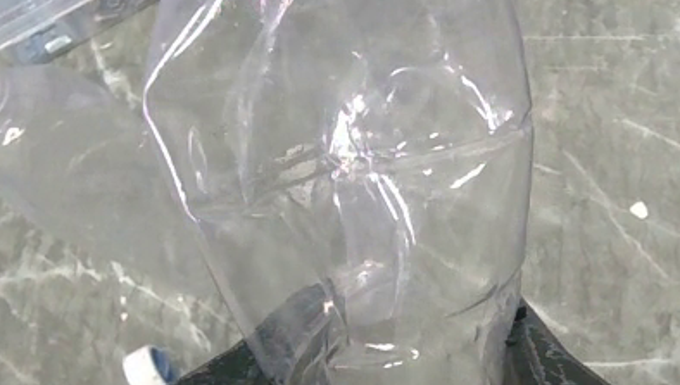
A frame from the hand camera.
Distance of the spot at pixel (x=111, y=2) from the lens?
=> 21.7 in
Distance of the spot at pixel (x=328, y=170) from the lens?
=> 4.2 in
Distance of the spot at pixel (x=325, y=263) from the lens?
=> 4.3 in
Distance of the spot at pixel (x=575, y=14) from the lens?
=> 18.3 in
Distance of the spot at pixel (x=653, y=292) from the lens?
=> 14.8 in
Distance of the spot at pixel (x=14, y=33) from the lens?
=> 20.9 in
